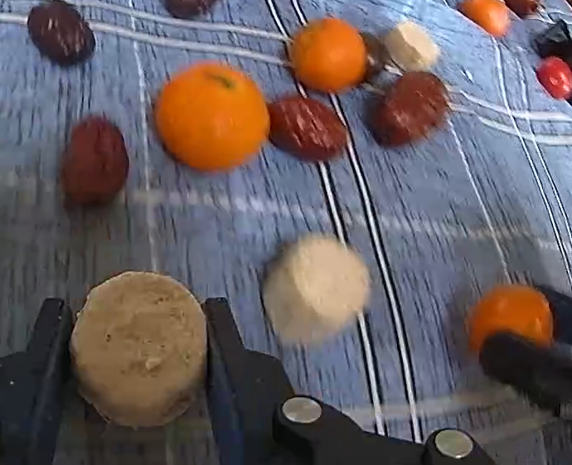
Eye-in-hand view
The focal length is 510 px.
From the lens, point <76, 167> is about 13.0 centimeters away.
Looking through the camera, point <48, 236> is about 13.0 centimeters away.
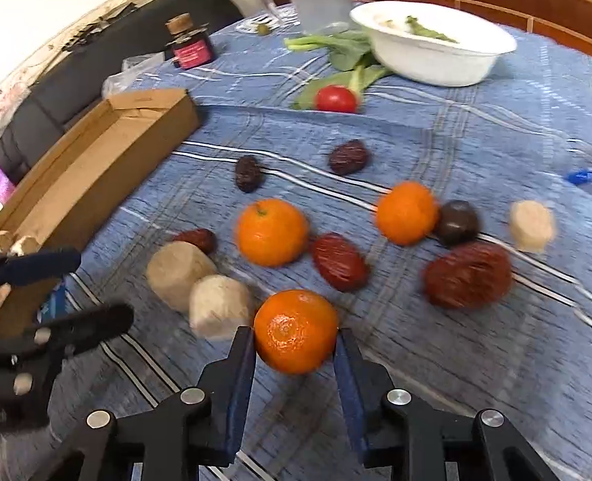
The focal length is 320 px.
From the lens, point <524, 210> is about 13.2 centimeters away.
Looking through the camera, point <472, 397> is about 10.5 centimeters away.
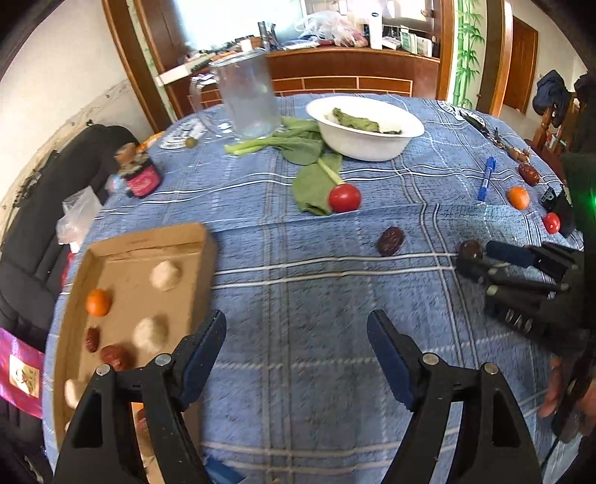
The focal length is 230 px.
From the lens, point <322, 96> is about 39.3 centimeters away.
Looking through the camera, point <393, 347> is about 7.7 centimeters away.
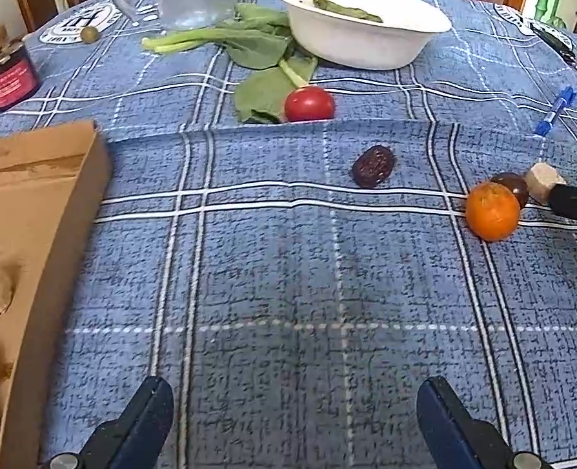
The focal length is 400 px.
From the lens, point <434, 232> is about 20.4 centimeters away.
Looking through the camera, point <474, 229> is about 19.6 centimeters away.
